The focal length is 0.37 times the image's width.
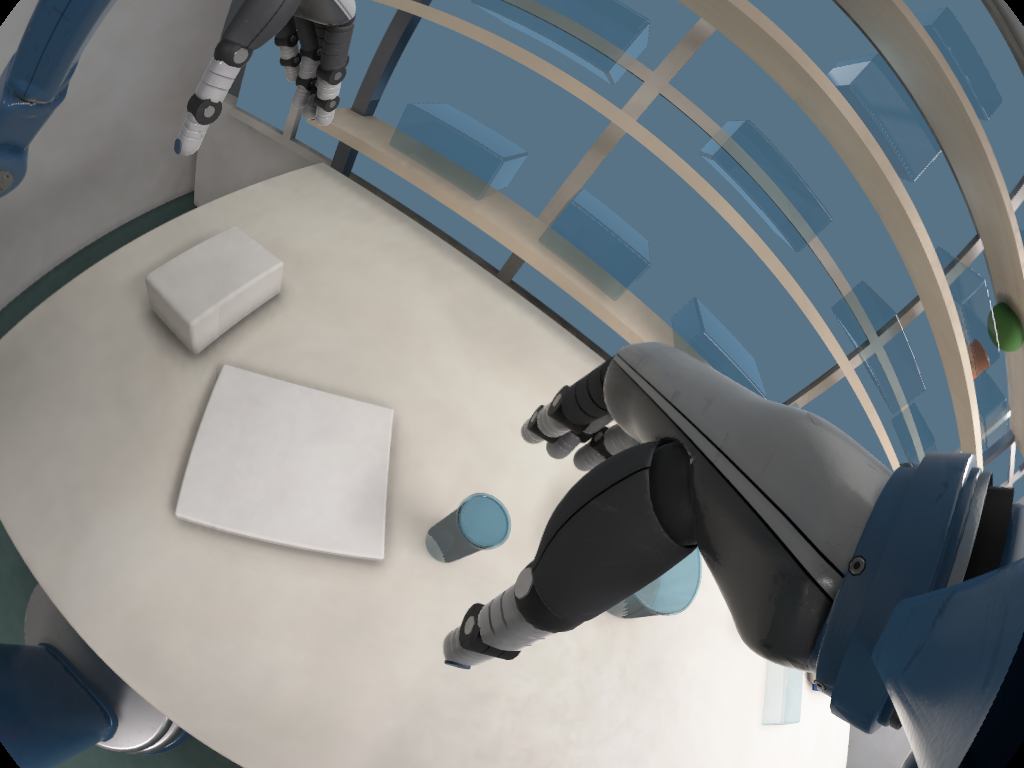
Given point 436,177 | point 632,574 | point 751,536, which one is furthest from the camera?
point 436,177

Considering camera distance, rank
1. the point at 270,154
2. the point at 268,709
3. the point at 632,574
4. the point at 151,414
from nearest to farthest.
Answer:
the point at 632,574
the point at 268,709
the point at 151,414
the point at 270,154

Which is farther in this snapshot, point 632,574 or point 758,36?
point 758,36

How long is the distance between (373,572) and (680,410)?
499 millimetres

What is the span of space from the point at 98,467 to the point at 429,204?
1.207 m

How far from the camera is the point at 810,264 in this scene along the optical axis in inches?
34.91

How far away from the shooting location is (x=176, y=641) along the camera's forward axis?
247mm

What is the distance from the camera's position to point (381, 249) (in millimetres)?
845

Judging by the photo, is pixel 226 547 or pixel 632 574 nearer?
pixel 632 574

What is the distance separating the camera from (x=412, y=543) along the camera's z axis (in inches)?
20.17

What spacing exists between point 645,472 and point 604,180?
1.107m

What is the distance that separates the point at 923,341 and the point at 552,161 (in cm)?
154.6

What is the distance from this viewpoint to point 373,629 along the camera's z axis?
0.407m

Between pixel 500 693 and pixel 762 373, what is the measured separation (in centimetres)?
130.2

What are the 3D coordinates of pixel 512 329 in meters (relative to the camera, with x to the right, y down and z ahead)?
(0.001, -0.136, 0.934)

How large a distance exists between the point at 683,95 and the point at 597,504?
3.623 feet

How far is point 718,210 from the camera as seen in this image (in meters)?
0.671

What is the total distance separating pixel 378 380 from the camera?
0.643m

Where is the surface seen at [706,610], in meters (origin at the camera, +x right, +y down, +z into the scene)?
(0.485, 0.565, 0.733)

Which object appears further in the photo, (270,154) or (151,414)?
(270,154)

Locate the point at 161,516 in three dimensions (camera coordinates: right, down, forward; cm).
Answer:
(-46.2, 17.5, 32.1)

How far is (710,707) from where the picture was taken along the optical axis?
0.560 m

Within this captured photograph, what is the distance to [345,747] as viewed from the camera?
0.282 meters
